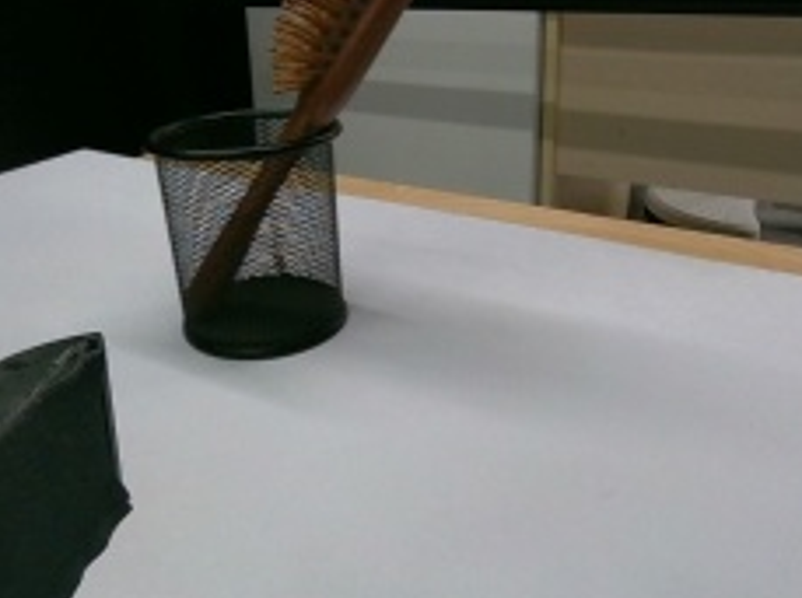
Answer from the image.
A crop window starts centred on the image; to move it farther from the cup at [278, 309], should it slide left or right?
Right.
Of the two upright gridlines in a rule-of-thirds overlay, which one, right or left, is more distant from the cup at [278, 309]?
Right.
